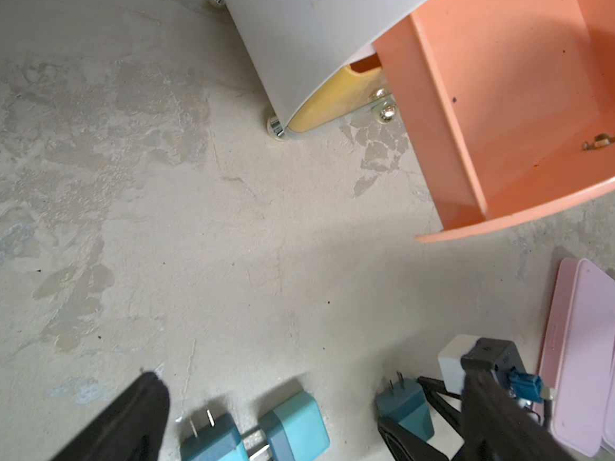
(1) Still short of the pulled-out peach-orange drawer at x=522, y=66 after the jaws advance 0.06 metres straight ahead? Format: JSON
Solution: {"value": true}
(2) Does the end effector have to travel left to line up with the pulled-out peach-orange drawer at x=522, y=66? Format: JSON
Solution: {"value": false}
